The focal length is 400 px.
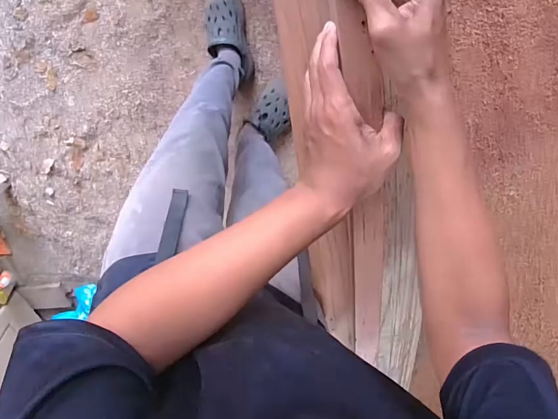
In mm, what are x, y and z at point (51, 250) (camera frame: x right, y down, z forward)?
(-1073, 216, 1685)

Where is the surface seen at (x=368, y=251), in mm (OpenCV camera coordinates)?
(102, 49, 452)

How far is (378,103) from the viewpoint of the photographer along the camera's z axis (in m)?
0.355

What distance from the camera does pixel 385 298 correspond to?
25.81 inches

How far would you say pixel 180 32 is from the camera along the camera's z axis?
111.3 centimetres

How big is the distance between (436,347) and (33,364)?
0.358m

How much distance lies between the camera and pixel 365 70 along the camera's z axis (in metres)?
0.338

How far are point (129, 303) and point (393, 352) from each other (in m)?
0.600

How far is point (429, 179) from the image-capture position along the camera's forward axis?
321mm

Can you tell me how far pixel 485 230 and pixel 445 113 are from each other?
11.1cm

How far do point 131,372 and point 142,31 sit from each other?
113.3 centimetres

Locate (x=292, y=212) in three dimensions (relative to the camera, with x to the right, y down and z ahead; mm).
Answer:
(12, 2, 358)

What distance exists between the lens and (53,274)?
1776mm

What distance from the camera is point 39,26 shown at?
3.567 ft

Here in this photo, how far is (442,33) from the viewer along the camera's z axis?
27.2cm

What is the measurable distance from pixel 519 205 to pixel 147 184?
2.012ft

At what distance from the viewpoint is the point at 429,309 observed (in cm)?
37.1
